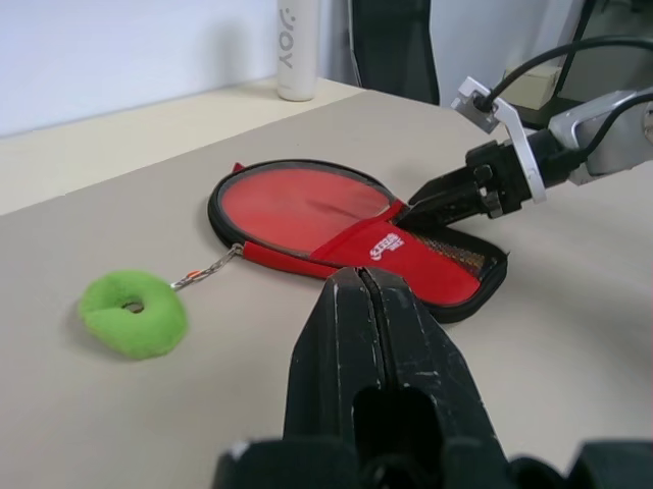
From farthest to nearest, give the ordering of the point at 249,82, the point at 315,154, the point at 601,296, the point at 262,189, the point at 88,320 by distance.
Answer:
the point at 249,82 > the point at 315,154 > the point at 262,189 > the point at 601,296 > the point at 88,320

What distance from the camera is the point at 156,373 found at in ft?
0.79

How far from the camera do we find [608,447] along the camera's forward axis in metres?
0.05

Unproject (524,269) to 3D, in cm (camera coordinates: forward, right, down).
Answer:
(34.5, 17.0, 2.1)

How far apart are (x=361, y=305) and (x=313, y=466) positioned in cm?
3.2

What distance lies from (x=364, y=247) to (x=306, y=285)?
55mm

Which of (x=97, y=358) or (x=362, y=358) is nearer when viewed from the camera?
(x=362, y=358)

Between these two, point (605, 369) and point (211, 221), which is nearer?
point (605, 369)

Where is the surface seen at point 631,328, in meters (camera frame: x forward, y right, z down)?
(0.294, 0.224, 0.062)

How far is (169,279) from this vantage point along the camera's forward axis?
0.31m

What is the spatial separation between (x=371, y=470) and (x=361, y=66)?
1105 mm

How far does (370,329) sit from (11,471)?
0.749 ft

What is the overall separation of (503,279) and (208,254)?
0.800 feet

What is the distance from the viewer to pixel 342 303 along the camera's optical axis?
0.244 feet

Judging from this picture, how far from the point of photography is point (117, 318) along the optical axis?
0.24 meters

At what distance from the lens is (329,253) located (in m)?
0.32

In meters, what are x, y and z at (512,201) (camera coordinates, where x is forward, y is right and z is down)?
(0.318, 0.147, -0.035)

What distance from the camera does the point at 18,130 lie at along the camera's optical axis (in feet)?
1.73

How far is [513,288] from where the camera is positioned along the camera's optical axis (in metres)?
0.32

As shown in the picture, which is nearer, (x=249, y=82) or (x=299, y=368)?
(x=299, y=368)

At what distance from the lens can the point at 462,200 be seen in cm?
33.3

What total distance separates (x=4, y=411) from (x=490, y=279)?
1.062 ft

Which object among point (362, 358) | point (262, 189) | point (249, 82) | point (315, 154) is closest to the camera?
point (362, 358)
